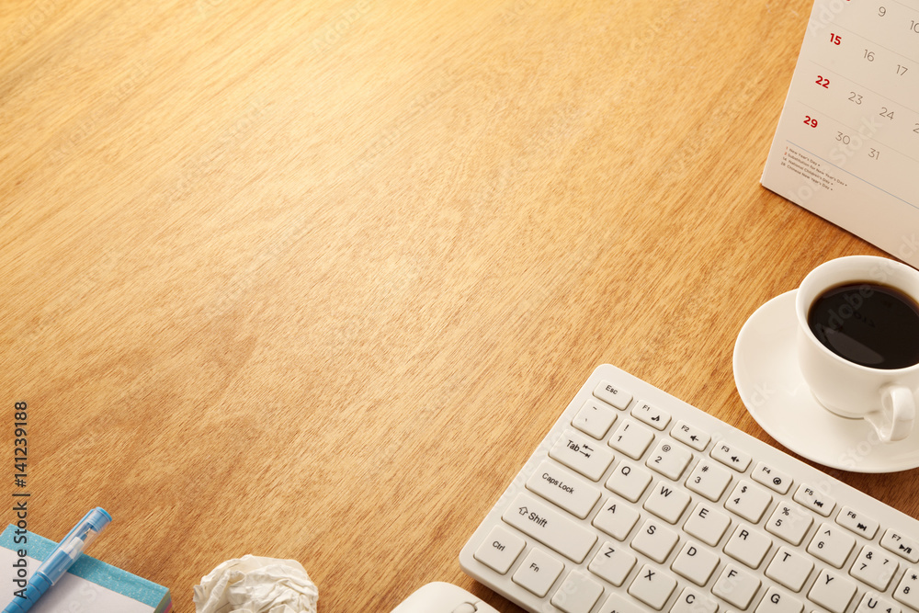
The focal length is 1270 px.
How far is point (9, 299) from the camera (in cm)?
60.8
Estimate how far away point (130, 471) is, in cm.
55.4
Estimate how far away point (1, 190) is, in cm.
64.8
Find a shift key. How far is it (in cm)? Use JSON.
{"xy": [550, 527], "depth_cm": 51.5}
